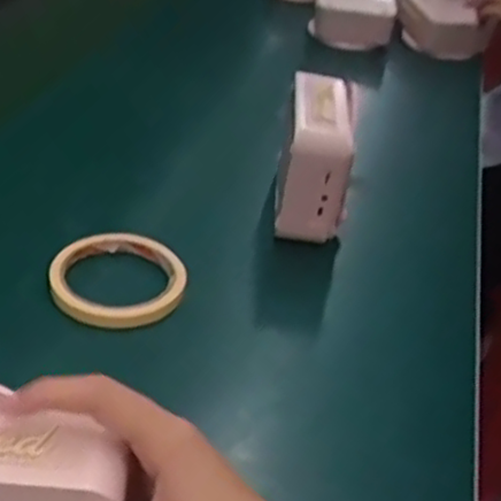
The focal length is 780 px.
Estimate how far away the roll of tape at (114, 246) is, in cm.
54.6
